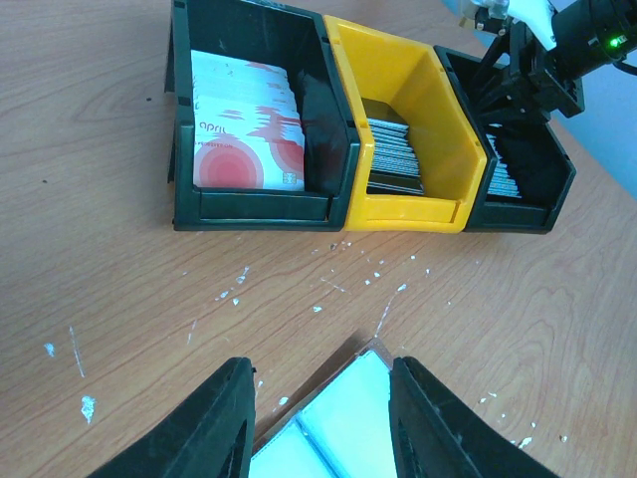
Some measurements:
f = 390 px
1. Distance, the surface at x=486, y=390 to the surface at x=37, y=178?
14.2 inches
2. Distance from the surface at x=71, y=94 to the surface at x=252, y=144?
5.5 inches
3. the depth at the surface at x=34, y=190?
9.7 inches
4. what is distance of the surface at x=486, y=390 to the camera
12.1 inches
